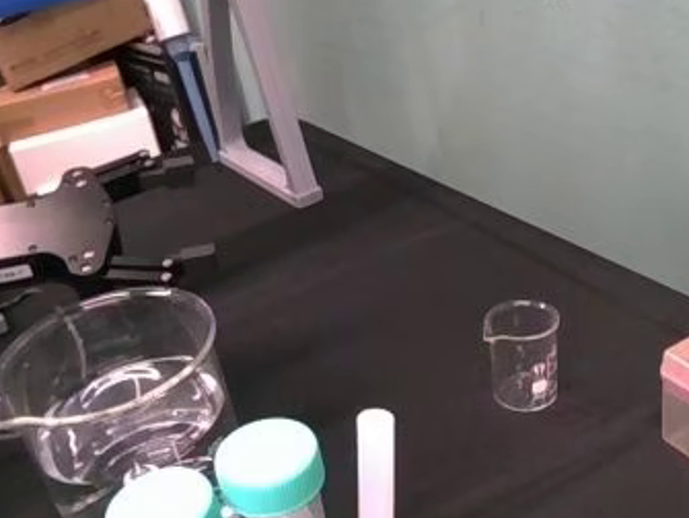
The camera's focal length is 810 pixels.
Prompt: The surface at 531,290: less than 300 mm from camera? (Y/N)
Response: N

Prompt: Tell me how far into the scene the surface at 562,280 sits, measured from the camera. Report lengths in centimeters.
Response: The depth is 55 cm.

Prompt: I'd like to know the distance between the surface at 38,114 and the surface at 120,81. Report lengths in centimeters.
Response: About 19 cm apart.

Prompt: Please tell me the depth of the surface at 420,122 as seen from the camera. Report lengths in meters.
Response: Maybe 1.22 m.

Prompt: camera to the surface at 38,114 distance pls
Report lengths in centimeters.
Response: Roughly 178 cm.

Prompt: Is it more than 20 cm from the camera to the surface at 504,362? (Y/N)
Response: Y

